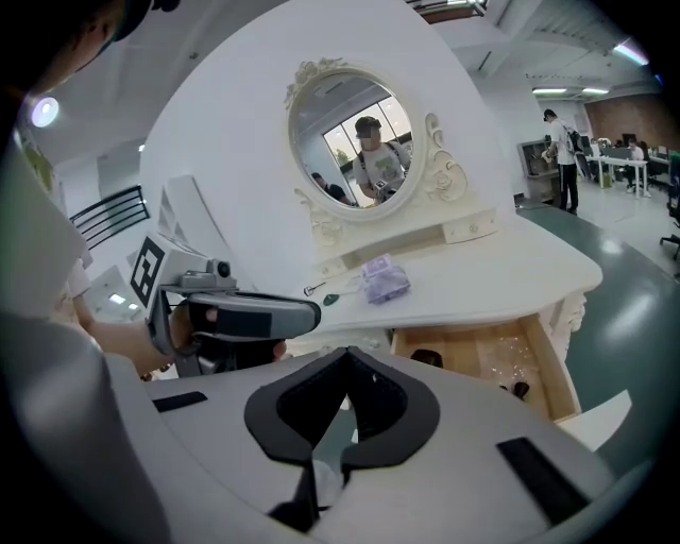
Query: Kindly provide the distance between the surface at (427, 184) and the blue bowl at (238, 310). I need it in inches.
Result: blue bowl not found
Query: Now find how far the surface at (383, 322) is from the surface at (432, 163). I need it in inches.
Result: 20.8
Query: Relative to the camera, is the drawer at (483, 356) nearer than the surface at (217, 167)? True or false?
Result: true
